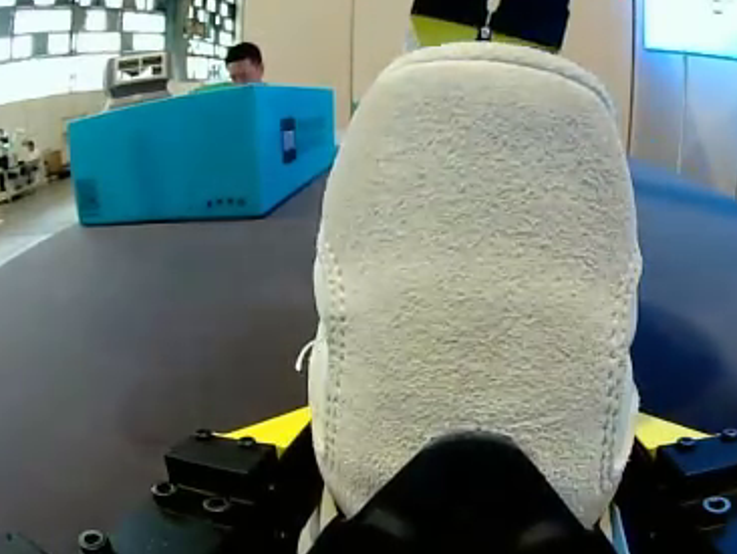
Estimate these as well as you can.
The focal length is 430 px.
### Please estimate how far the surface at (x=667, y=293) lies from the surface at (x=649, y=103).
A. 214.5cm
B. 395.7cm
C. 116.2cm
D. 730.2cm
A. 214.5cm

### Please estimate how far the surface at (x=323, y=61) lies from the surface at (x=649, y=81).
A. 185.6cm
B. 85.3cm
A. 185.6cm

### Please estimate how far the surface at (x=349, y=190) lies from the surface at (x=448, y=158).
2.1cm

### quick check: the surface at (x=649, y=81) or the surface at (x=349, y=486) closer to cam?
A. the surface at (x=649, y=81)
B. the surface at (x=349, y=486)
B. the surface at (x=349, y=486)

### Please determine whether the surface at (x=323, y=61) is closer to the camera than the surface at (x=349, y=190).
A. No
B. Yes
A. No

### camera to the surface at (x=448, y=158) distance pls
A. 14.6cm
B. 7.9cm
B. 7.9cm

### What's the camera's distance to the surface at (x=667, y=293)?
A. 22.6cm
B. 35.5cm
A. 22.6cm

